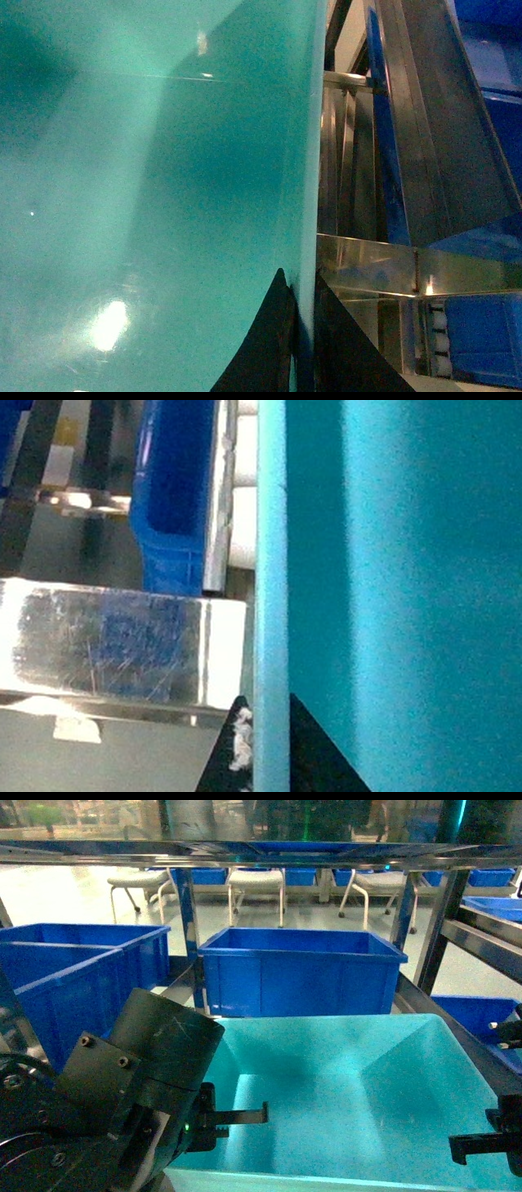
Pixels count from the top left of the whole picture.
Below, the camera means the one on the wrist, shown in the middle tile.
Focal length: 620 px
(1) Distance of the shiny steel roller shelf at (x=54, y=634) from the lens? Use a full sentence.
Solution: In this image, the depth of the shiny steel roller shelf at (x=54, y=634) is roughly 195 millimetres.
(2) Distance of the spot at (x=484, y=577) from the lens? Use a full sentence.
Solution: In this image, the depth of the spot at (x=484, y=577) is roughly 190 millimetres.
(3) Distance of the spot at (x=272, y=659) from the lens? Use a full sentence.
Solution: In this image, the depth of the spot at (x=272, y=659) is roughly 81 millimetres.
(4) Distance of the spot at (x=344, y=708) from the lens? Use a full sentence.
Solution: In this image, the depth of the spot at (x=344, y=708) is roughly 172 millimetres.
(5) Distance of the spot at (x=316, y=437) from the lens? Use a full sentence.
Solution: In this image, the depth of the spot at (x=316, y=437) is roughly 197 millimetres.
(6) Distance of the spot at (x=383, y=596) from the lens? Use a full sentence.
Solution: In this image, the depth of the spot at (x=383, y=596) is roughly 184 millimetres.
